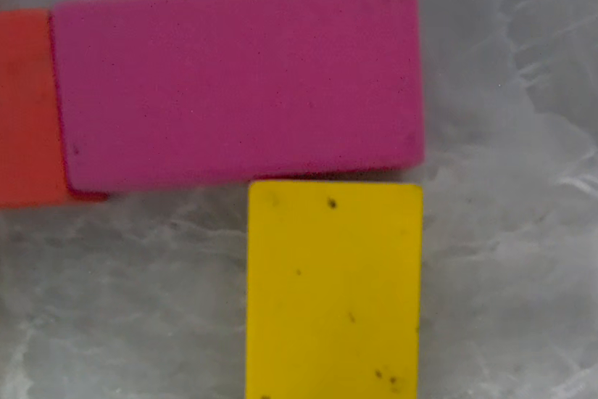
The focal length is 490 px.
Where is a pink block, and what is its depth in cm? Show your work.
Location: (238, 85)
Edge pixels: (60, 99), (420, 69)
Size in pixels = √((420 - 60)² + (99 - 69)²) = 361 px
Physical size ≈ 6.0 cm
Distance from the camera = focal length · physical size / size in pixels = 490 · 6.0 / 361 = 8.1 cm
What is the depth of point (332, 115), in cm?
8.1
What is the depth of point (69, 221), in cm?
9.5
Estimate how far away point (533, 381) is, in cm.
9.8
